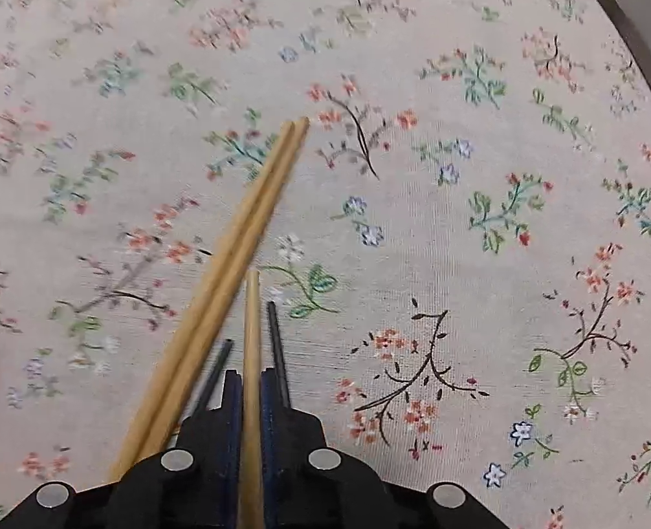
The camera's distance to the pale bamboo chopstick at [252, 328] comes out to 0.14 m.
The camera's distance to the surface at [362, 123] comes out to 0.17 m.
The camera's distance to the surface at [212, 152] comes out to 0.17 m.
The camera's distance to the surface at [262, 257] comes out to 0.15 m.
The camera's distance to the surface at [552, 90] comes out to 0.18 m.
